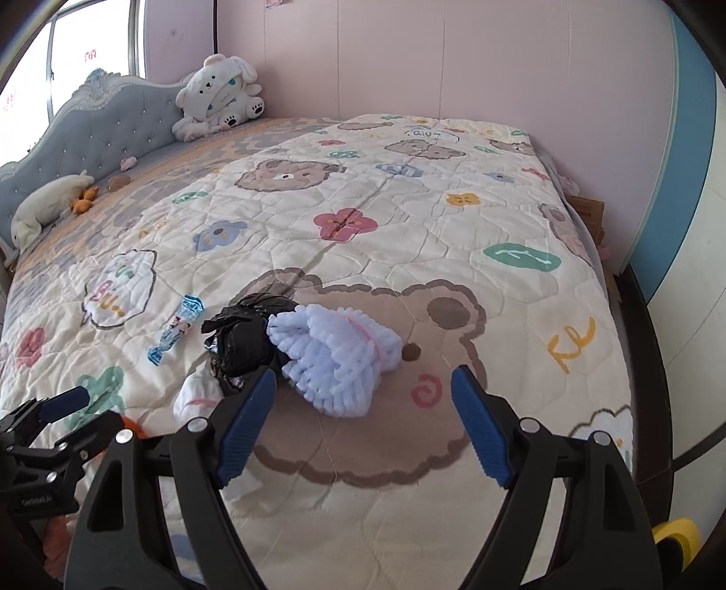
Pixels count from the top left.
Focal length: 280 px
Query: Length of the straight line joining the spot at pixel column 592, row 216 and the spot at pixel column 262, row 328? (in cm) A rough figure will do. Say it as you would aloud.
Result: One hundred twenty-nine centimetres.
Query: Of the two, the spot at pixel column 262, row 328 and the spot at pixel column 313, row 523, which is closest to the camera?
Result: The spot at pixel column 313, row 523.
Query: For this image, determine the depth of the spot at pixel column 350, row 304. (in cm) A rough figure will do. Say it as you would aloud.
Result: Twenty-five centimetres.
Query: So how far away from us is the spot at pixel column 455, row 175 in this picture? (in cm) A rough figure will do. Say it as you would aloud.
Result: Fifty-four centimetres.
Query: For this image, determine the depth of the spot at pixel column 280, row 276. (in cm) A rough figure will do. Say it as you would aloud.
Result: Twenty-eight centimetres.
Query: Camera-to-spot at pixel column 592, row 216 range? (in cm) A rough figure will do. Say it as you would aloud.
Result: Eighty-five centimetres.
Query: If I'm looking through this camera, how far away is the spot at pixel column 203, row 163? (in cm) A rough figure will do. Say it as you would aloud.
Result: Eighty-three centimetres.
